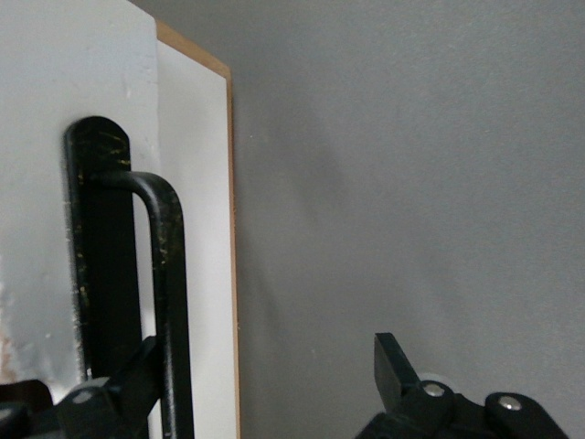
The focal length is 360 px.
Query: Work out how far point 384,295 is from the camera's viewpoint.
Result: About 27.0 centimeters.
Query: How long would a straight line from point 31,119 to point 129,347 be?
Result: About 9.3 centimeters.
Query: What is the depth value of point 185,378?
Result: About 12.4 centimeters.
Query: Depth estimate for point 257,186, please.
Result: About 29.0 centimeters.
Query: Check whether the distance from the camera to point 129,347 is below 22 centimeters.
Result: Yes.
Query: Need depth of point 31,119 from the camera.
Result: About 11.8 centimeters.
